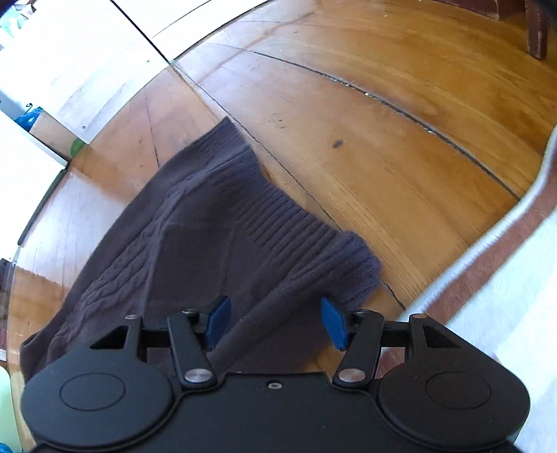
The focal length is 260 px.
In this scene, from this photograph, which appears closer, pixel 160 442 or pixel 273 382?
pixel 160 442

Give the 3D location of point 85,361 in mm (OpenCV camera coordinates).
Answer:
(-52, 32, 49)

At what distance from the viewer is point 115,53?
614mm

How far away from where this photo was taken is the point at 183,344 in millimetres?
68

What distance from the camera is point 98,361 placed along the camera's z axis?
50mm

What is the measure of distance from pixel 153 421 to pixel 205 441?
0.011 meters

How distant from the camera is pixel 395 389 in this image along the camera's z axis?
0.046m

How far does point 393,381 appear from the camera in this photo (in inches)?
1.95

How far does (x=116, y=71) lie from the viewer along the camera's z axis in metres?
0.671

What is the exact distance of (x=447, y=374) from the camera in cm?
4.8

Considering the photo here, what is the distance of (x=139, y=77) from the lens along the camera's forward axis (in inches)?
29.12

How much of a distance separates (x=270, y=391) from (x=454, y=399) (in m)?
0.042

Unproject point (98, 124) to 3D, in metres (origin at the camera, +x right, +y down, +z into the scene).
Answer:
(-0.738, -0.468, 0.779)

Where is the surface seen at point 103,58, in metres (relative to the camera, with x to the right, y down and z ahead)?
(-0.649, -0.664, 0.602)

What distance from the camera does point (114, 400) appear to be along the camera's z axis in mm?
39

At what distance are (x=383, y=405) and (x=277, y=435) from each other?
0.073ft

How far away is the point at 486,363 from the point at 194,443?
0.073 metres

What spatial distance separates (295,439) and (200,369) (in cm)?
3.0

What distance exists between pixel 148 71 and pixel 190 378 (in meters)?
1.084
